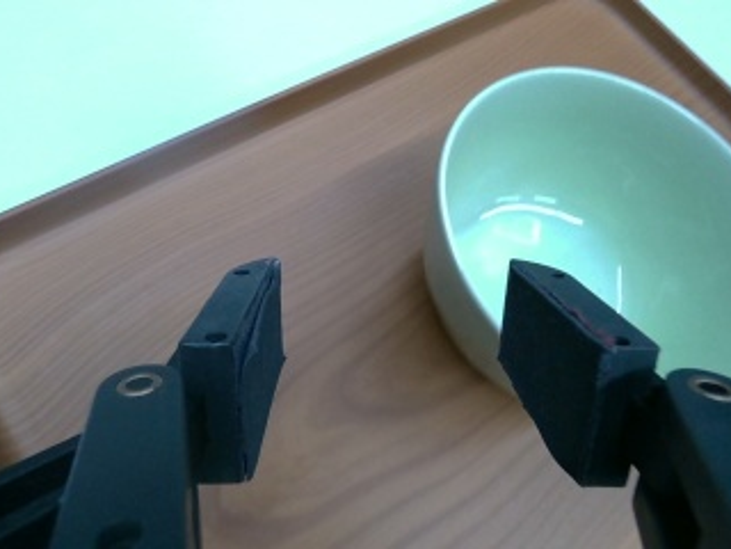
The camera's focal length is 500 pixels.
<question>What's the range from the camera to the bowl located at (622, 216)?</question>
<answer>20.7 cm, roughly.</answer>
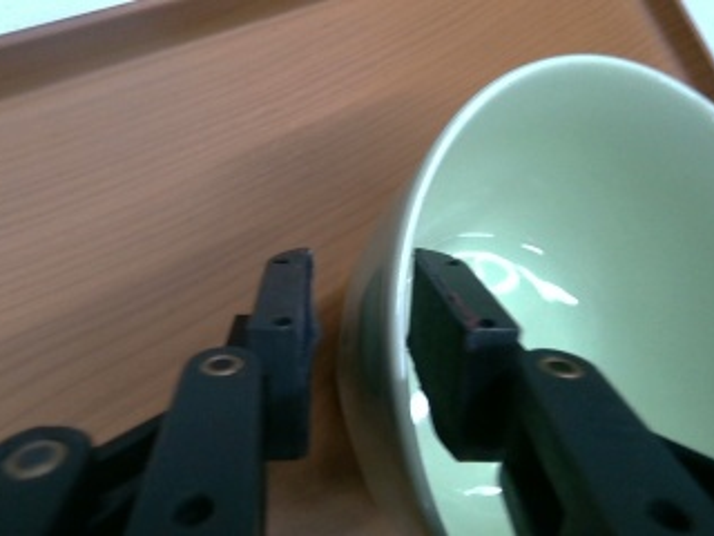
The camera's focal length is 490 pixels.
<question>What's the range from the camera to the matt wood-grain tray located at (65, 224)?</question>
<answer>10.8 cm, roughly.</answer>
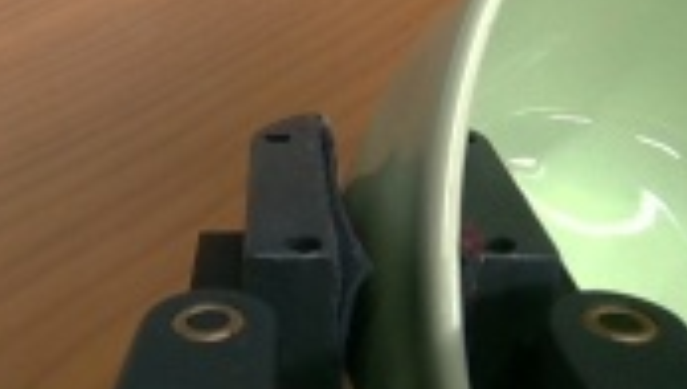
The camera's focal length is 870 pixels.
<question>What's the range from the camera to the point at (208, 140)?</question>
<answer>18.3 cm, roughly.</answer>
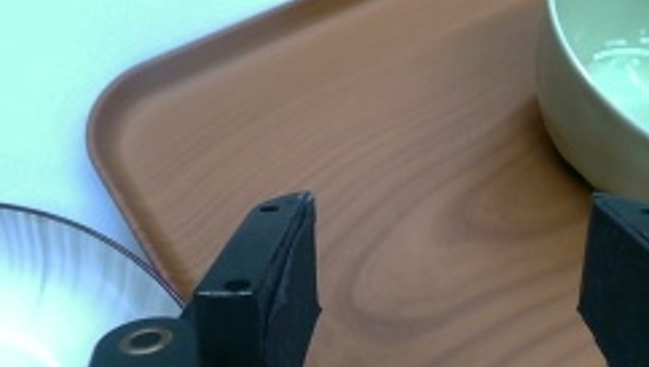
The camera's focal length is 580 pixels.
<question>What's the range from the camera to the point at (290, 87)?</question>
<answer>24.4 cm, roughly.</answer>
